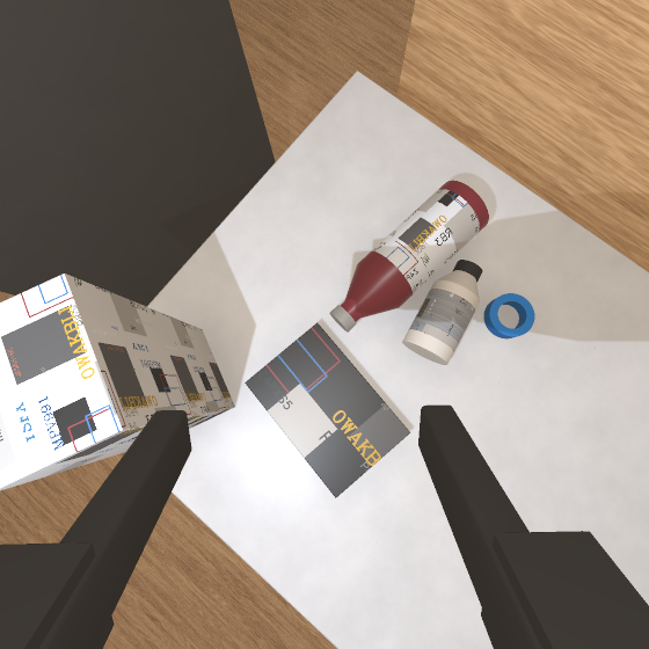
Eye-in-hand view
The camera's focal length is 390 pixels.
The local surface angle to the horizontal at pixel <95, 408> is 0°.
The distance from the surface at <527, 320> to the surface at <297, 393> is 10.8 inches.
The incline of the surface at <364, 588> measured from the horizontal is 0°.
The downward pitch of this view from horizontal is 81°.
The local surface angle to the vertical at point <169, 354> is 0°.
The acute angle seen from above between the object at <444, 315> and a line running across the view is 61°.
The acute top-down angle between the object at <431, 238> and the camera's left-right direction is 43°.
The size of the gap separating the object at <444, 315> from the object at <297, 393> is 2.3 inches.
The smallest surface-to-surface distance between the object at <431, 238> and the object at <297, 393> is 0.7 inches.
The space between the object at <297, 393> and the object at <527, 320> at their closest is 5.9 inches.
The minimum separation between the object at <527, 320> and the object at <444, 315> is 0.7 inches.
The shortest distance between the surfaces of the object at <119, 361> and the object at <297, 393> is 1.0 inches.
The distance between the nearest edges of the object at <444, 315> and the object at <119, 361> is 8.1 inches.
